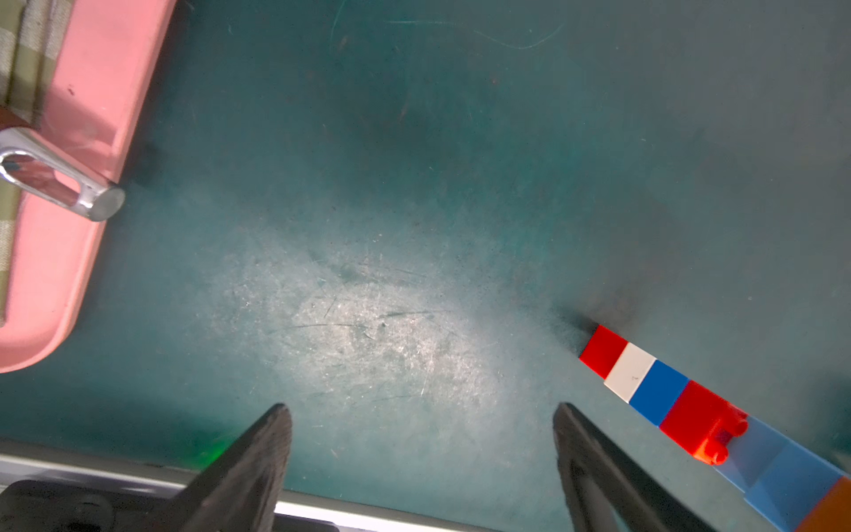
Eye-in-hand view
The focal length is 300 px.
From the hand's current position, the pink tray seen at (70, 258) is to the left.
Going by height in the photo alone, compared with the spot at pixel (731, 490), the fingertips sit higher.
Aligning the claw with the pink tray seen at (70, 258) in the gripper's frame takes 16.7 cm to the left and 2.5 cm up.
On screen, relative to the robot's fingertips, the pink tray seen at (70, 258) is higher.
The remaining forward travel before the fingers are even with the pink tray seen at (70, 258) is 6.4 cm.
